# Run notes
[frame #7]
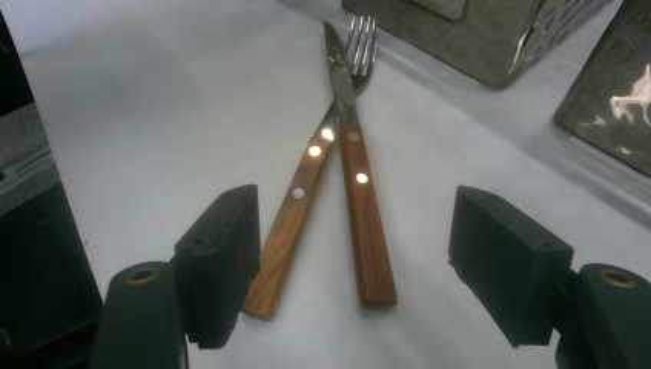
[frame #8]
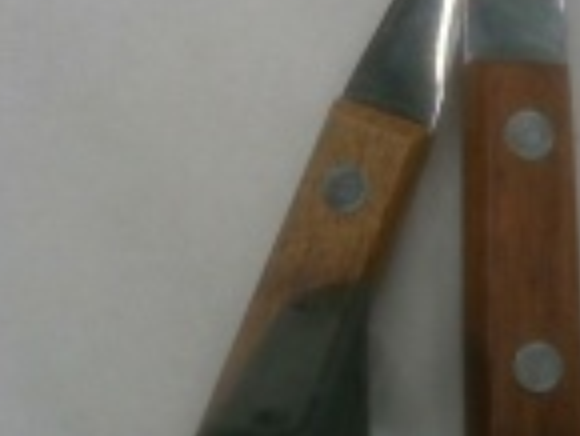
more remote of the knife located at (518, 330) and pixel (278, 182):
Pixel (278, 182)
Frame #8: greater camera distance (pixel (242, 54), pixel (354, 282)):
Pixel (242, 54)
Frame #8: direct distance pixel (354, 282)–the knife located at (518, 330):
2.0 centimeters
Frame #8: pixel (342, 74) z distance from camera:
12.3 centimeters
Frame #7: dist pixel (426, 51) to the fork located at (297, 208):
14.2 centimeters
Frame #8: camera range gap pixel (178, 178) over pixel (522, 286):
3.0 centimeters
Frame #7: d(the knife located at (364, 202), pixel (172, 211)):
11.0 centimeters
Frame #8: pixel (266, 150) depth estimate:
12.5 centimeters
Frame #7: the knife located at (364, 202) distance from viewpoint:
16.2 centimeters
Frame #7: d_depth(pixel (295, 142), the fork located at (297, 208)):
3.7 centimeters
